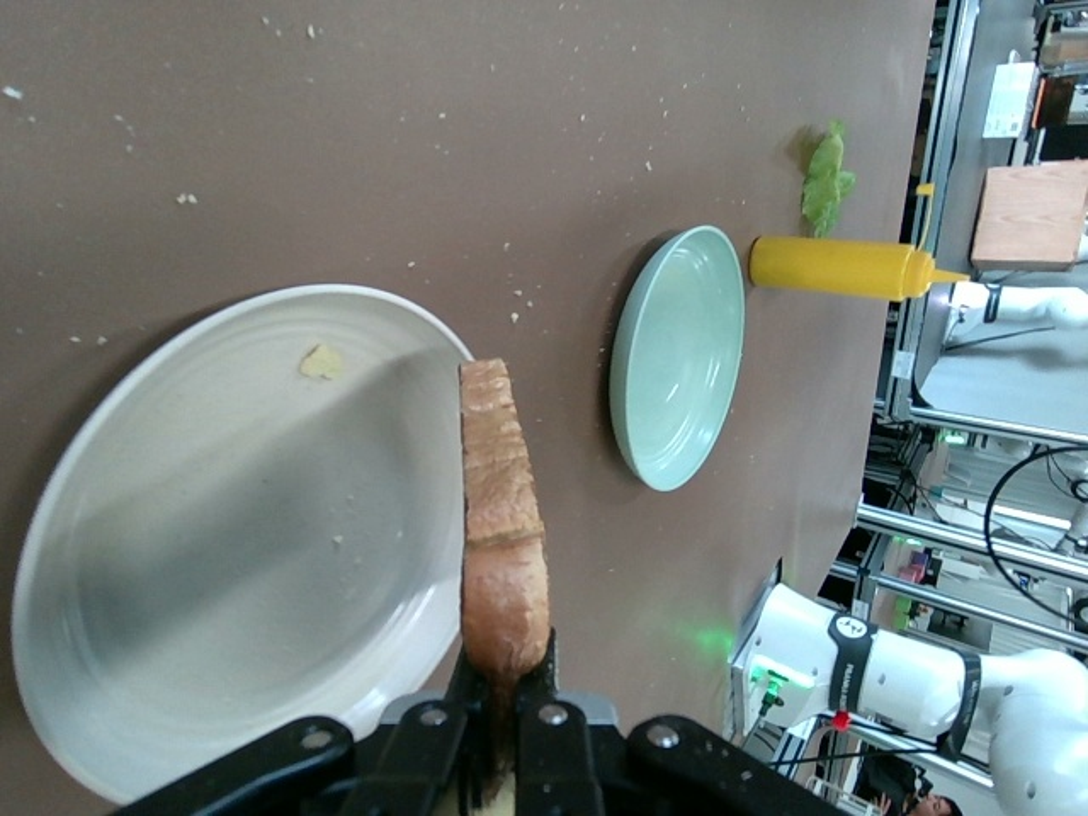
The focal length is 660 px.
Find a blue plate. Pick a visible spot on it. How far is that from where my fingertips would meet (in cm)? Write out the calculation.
Where the fingertips would meet: at (508, 664), depth ≈ 16.4 cm
Blue plate: at (682, 323), depth ≈ 52.7 cm
Ahead = object depth - fingertip depth = 52.7 - 16.4 = 36.3 cm
Right of the fingertips ≈ 11.7 cm
Down from the fingertips ≈ -13.5 cm
Distance = √(ahead² + right² + down²) = √(36.3² + 11.7² + (-13.5)²) = 40.5 cm
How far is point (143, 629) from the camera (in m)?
0.22
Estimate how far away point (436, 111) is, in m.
0.29
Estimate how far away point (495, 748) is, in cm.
13.0
